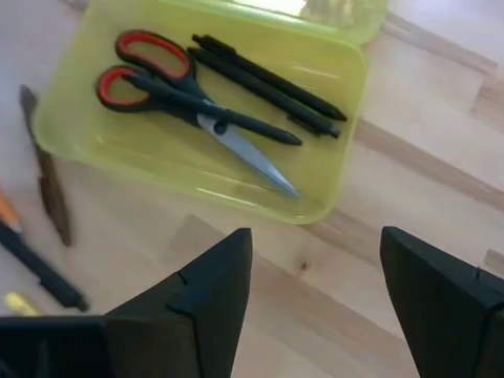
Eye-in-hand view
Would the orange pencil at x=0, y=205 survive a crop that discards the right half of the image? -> Yes
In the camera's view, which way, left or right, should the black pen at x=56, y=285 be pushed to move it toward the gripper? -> Right
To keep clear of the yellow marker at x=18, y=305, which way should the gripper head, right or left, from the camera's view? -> Right
